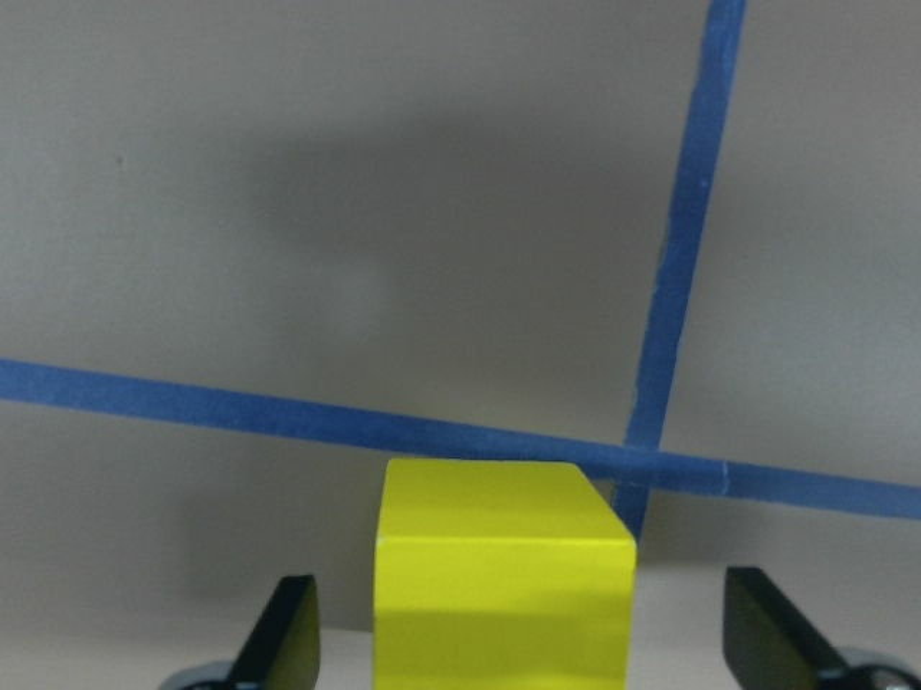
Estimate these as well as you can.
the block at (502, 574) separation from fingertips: 4 centimeters
